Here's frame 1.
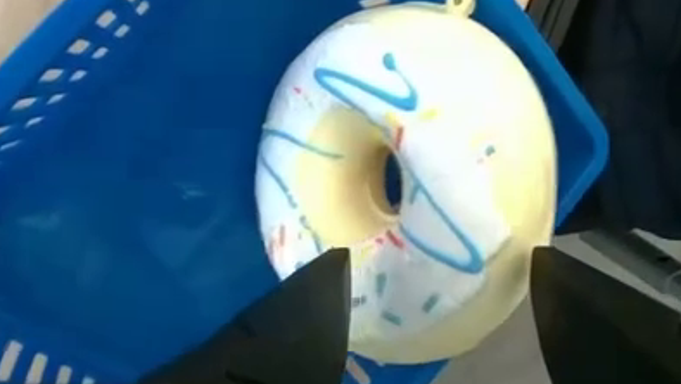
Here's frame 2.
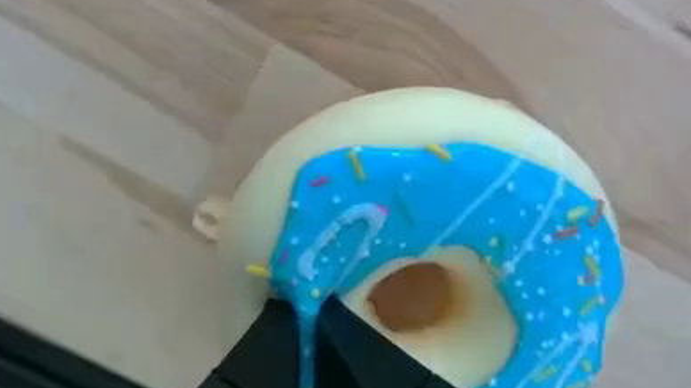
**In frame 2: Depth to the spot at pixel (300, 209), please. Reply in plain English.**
The camera is separated from the spot at pixel (300, 209) by 104 mm.

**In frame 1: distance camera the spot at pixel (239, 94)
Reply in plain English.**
From the lens, the spot at pixel (239, 94) is about 156 mm away.

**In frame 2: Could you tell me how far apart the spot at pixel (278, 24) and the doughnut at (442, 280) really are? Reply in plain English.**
The distance of the spot at pixel (278, 24) from the doughnut at (442, 280) is about 70 mm.

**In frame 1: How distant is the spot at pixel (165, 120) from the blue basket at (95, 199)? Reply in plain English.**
distance from the blue basket at (95, 199) to the spot at pixel (165, 120) is roughly 27 mm

